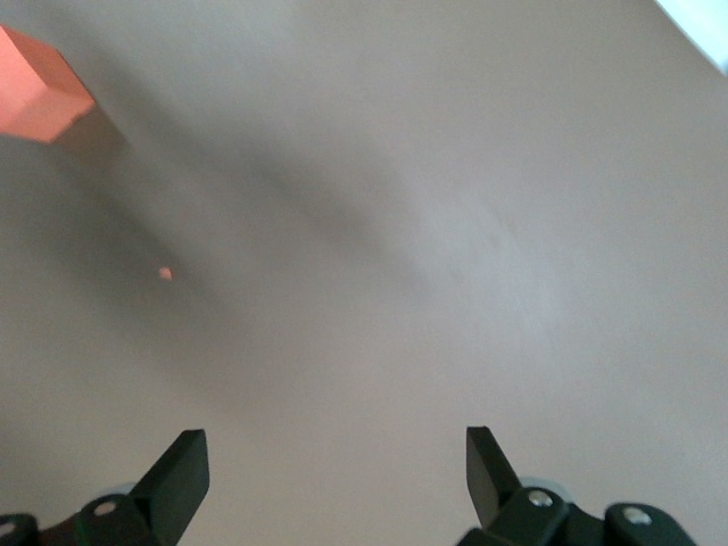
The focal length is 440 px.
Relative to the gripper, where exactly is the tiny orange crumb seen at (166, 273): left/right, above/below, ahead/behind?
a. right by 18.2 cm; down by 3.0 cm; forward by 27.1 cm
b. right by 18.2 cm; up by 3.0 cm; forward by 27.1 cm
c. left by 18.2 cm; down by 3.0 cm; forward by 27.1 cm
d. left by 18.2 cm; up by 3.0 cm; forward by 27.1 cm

d

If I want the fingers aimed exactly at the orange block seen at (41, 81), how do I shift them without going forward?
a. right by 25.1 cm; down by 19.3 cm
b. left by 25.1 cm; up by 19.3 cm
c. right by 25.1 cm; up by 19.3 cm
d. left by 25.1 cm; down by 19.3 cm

b

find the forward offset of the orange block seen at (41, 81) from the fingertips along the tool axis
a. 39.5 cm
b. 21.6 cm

b

